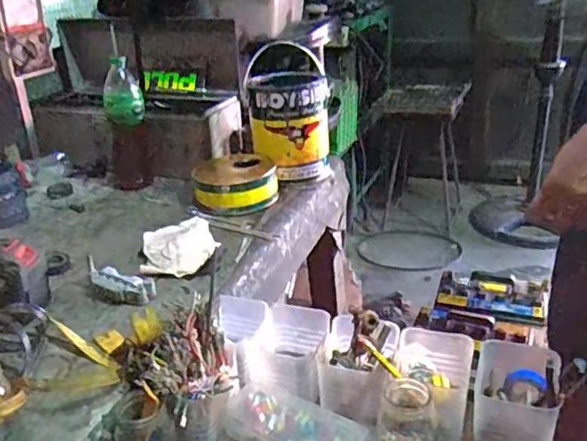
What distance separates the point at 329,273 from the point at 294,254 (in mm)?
282

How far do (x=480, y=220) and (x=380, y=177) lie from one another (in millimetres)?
421

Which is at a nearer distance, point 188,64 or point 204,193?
point 204,193

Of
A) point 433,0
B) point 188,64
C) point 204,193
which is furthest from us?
point 433,0

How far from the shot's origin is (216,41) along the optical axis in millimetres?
1391

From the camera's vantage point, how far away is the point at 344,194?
1333 millimetres

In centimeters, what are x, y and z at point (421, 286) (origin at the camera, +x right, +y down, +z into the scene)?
(40.6, 20.9, 184.5)

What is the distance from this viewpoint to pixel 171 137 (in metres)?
1.217

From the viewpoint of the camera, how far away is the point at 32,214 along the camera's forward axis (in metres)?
1.124

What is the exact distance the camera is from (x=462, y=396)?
0.688 m

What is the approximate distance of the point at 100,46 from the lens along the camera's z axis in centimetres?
153.4

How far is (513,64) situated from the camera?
7.536 ft

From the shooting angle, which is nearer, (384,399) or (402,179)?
(384,399)

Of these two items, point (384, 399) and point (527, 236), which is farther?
point (527, 236)

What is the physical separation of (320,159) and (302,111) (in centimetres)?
11.1

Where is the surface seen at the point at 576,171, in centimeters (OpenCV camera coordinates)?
(30.7, -5.3, 63.2)

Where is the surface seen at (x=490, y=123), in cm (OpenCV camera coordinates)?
(81.7, -40.1, 240.7)

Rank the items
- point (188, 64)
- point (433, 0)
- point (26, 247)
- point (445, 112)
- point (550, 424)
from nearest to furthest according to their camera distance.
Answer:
point (550, 424), point (26, 247), point (188, 64), point (445, 112), point (433, 0)

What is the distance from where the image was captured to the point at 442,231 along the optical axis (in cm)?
216.2

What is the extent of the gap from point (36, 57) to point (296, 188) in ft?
1.983

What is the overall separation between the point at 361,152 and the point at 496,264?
0.593m

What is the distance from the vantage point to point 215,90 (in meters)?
1.397

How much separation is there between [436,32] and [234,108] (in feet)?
4.442
